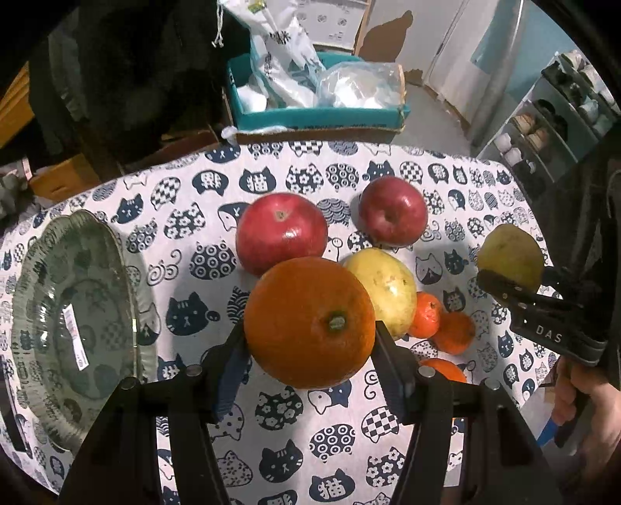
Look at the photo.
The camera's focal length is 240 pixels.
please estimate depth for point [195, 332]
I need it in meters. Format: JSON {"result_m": 0.168}
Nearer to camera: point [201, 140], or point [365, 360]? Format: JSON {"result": "point [365, 360]"}
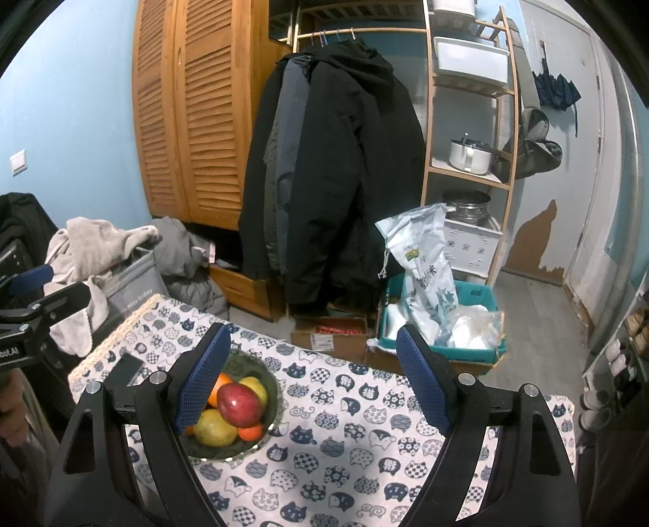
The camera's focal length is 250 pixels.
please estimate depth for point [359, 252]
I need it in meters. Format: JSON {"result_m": 0.711}
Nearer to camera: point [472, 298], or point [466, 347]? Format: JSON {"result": "point [466, 347]"}
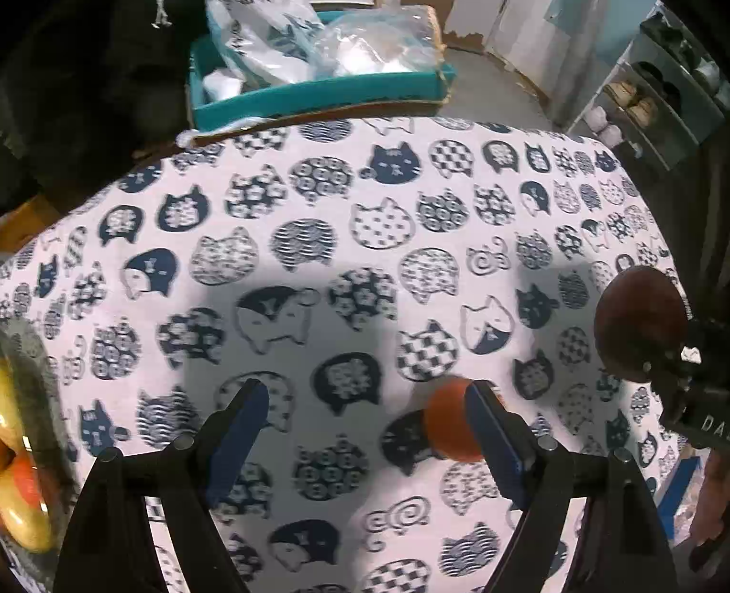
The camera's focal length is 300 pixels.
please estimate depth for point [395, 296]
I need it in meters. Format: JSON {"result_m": 0.178}
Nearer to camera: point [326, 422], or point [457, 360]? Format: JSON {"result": "point [326, 422]"}
